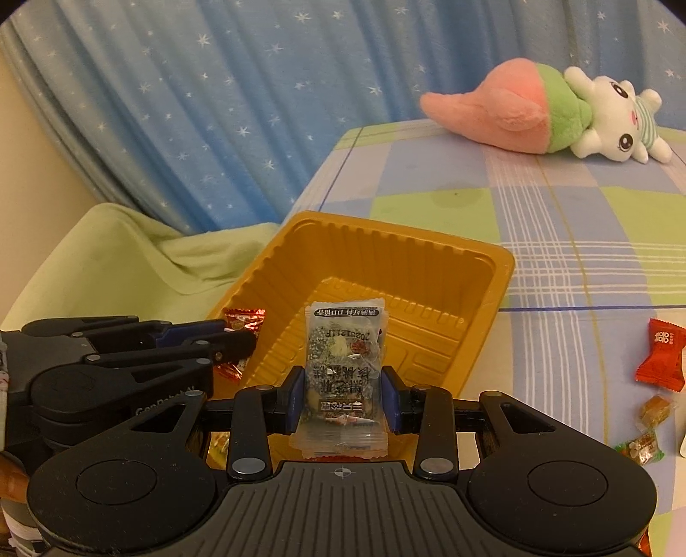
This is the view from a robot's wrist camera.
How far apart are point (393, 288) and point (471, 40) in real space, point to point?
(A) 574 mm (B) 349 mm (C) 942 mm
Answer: A
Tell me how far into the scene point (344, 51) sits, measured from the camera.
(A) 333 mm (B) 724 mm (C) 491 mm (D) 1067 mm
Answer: C
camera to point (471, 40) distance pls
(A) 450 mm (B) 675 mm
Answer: A
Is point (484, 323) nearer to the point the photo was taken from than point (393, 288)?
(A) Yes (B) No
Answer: A
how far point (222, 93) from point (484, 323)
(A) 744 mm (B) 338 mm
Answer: A
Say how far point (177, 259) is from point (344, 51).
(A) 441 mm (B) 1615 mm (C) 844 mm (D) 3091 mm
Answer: C
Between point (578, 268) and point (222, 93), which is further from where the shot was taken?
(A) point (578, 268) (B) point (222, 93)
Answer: B
